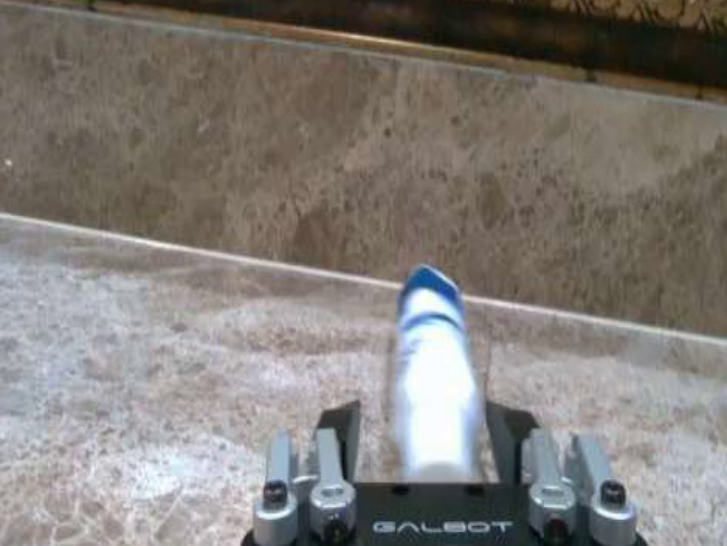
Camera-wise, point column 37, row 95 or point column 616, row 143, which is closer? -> point column 616, row 143
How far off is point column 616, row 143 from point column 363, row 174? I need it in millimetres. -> 173 millimetres
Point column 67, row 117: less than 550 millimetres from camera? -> yes
